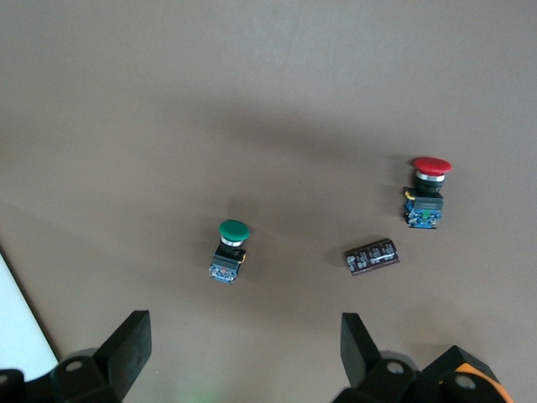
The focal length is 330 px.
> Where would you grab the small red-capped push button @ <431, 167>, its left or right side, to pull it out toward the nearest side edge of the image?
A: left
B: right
B
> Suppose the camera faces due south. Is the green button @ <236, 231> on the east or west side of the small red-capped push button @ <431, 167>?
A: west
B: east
B
